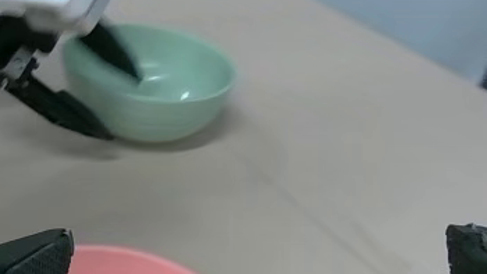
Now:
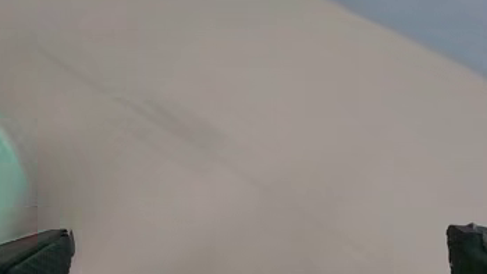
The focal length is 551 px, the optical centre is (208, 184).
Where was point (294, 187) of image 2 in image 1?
out of view
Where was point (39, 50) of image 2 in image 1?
[260, 170]
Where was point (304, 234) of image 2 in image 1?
out of view
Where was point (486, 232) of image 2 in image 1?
on the gripper
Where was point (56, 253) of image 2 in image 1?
on the gripper
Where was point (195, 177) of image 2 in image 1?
out of view
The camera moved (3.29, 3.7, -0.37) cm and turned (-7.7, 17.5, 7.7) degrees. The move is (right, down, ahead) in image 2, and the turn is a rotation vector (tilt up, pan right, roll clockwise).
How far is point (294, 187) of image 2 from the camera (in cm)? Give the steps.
In image 1: out of view, so can't triangulate
Depth by eye: about 37.3 cm
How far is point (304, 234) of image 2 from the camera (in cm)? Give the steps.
In image 1: out of view, so can't triangulate
Depth by eye: about 33.8 cm
